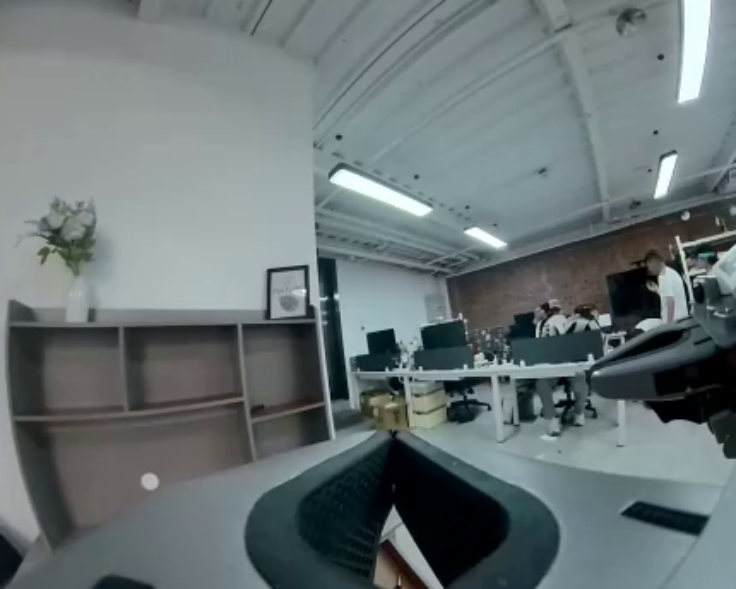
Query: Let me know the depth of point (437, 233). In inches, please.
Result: Point (437, 233) has a depth from the camera of 119.8 in.
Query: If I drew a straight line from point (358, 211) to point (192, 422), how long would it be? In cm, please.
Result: A string stretched from point (358, 211) to point (192, 422) would measure 218.3 cm.
